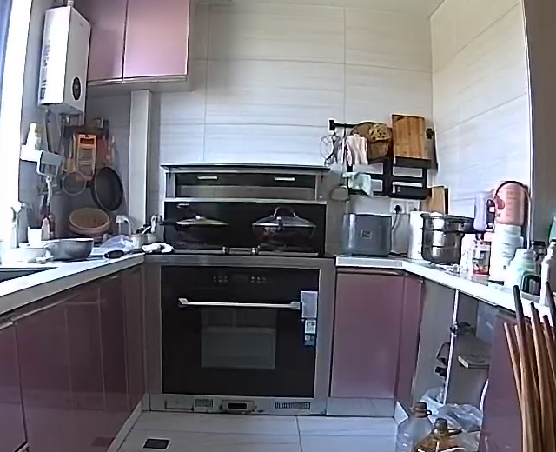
Q: Give the depth of pixel [13, 9] relative to the camera. In centimetres, please.
A: 229
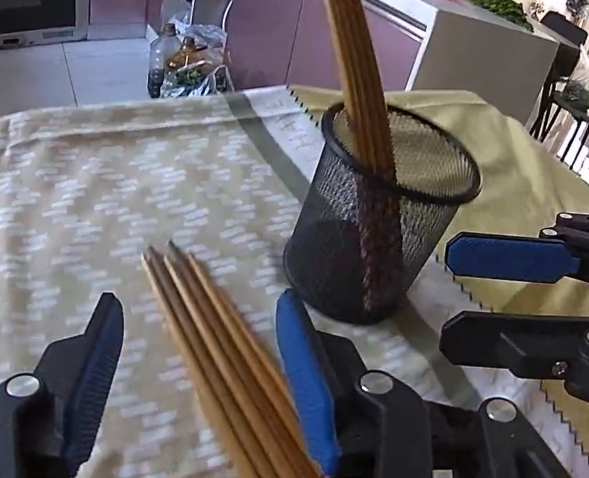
Q: Give the depth of pixel [154, 465] relative to the camera. In centimetres, please.
A: 16
